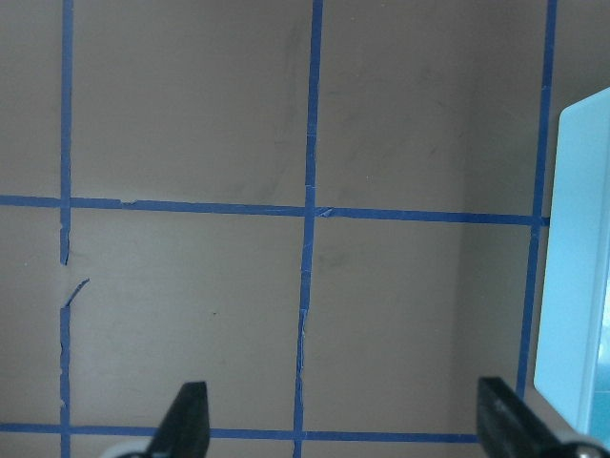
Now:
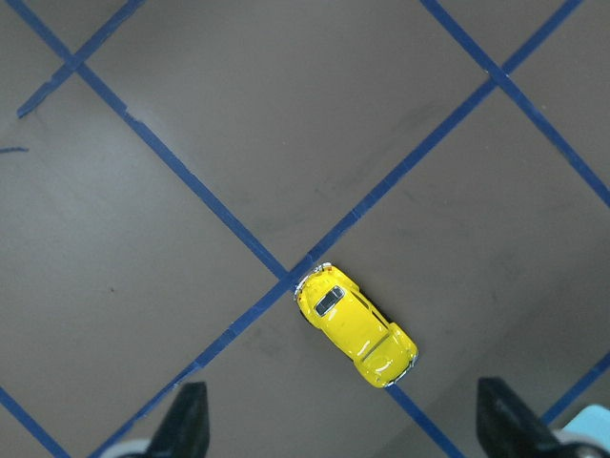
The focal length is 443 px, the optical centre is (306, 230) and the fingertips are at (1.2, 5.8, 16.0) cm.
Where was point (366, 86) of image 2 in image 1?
[246, 51]
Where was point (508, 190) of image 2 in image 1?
[388, 32]
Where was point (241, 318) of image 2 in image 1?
[303, 259]
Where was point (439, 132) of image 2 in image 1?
[315, 36]
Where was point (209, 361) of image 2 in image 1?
[308, 301]
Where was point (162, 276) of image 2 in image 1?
[234, 278]
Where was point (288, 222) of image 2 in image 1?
[277, 178]
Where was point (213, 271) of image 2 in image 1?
[260, 248]
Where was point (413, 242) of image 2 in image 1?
[361, 118]
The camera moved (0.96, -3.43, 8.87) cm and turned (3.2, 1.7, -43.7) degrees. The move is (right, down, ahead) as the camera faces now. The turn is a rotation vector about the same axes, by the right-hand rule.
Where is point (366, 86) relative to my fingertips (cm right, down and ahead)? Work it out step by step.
Same point in image 1: (246, 51)
Lens distortion: small
With the camera's turn undone = (246, 51) rotated by (-3.2, -1.7, 43.7) degrees = (364, 80)
Disparity in y = 80 - 86 = -6 px, too small to triangulate
Depth by eye ≈ 35.3 cm
Right of the camera = (x - centre x) * depth / focal length = (366 - 306) * 35.3 / 443 = 4.8 cm
Down from the camera = (y - centre y) * depth / focal length = (86 - 230) * 35.3 / 443 = -11.5 cm
From the fingertips = (right, down, depth) - fingertips = (4.8, -11.5, 35.3) - (1.2, 5.8, 16.0) = (3.6, -17.3, 19.3) cm
Between the fingers? no
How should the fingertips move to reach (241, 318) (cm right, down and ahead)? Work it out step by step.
Same point in image 1: (303, 259)
Lens distortion: small
With the camera's turn undone = (303, 259) rotated by (-3.2, -1.7, 43.7) degrees = (263, 267)
Disparity in y = 267 - 318 = -51 px
Pixels from centre = 267 - 230 = 37 px
Depth = (focal length * move down - pixels from centre * move ahead) / disparity = (443 * (-3.43) - 37 * 8.87) / (-51) = (-1519.49 - 328.19) / (-51) = -1847.68 / (-51) = 36.2 cm
Right of the camera = (x - centre x) * depth / focal length = (241 - 306) * 36.2 / 443 = -5.3 cm
Down from the camera = (y - centre y) * depth / focal length = (318 - 230) * 36.2 / 443 = 7.2 cm
From the fingertips = (right, down, depth) - fingertips = (-5.3, 7.2, 36.2) - (1.2, 5.8, 16.0) = (-6.5, 1.4, 20.2) cm
Between the fingers? no
